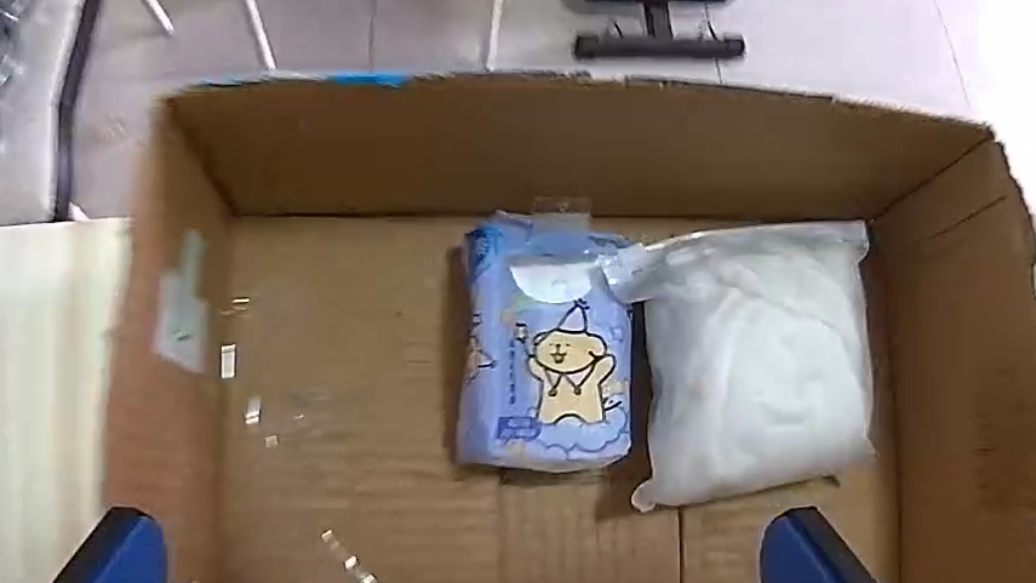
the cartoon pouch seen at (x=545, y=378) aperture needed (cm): 6.8
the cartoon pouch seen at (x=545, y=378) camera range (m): 0.298
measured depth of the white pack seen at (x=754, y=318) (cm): 28.1
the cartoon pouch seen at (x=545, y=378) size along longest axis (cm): 10.1
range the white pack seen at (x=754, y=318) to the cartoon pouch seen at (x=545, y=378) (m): 0.088
